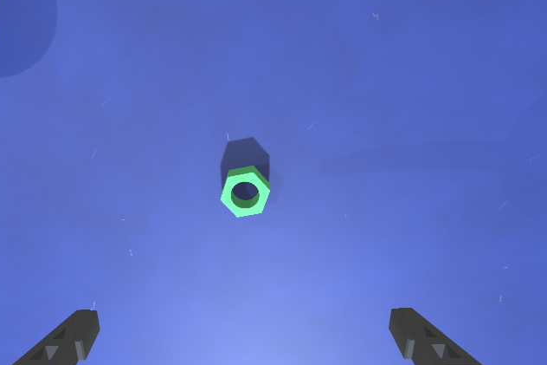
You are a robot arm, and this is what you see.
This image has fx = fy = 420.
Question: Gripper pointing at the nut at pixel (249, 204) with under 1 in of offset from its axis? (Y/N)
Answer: Y

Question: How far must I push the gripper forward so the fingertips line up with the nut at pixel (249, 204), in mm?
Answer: around 124 mm

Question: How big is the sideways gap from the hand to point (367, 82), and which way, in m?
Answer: right 0.068 m

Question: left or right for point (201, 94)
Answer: left

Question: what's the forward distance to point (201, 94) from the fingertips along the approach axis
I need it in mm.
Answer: around 132 mm

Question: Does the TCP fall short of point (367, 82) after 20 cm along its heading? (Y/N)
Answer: N

